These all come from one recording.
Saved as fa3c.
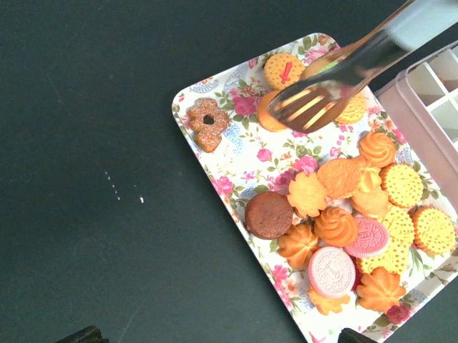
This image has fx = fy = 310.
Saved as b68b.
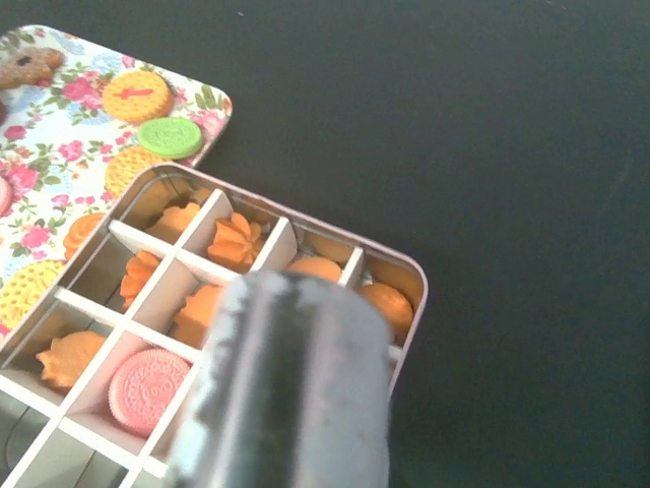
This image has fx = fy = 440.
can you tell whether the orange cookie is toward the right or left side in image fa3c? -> Right
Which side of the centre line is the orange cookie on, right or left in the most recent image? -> Left
